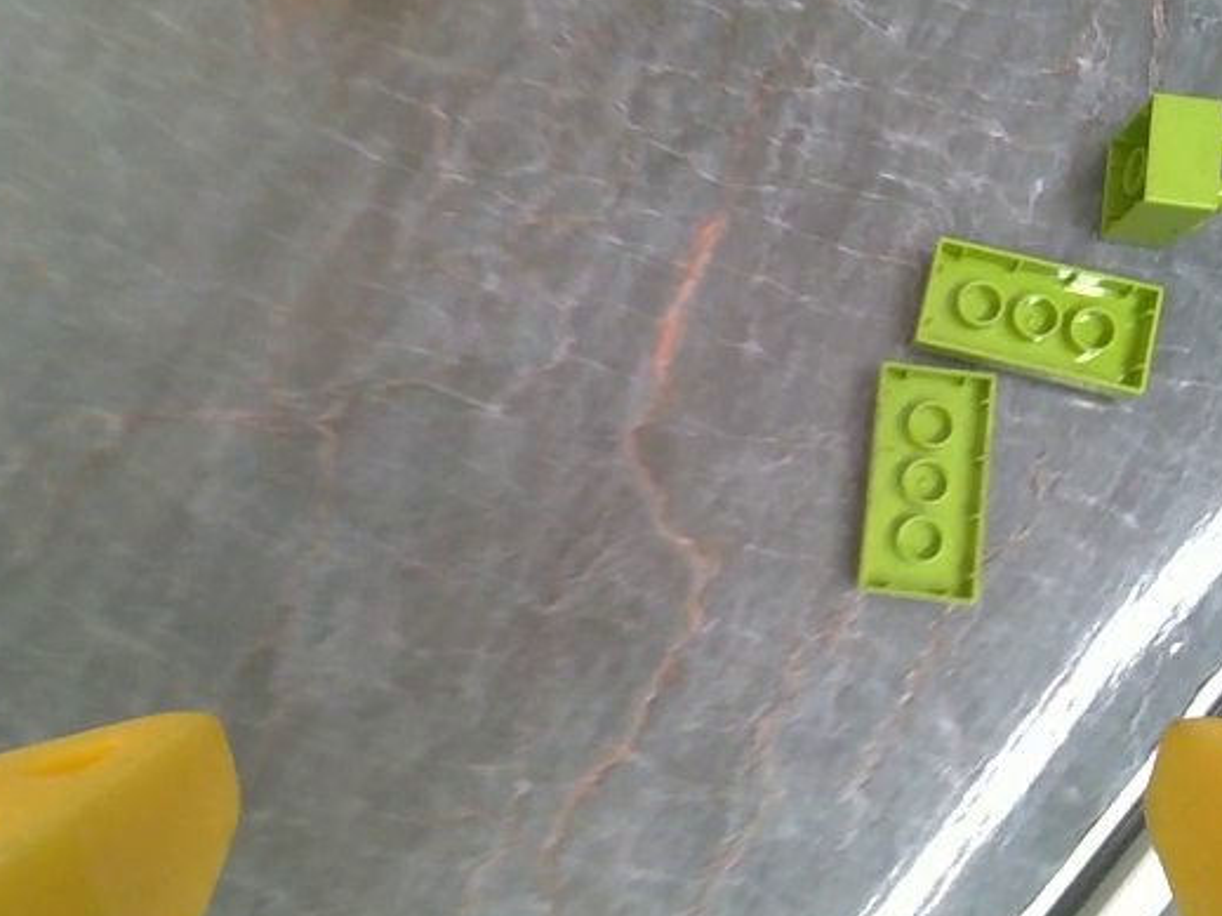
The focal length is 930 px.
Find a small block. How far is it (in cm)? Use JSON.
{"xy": [1171, 168], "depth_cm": 24.6}
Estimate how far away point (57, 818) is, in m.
0.069
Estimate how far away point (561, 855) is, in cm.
25.7
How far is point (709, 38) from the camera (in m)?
0.294
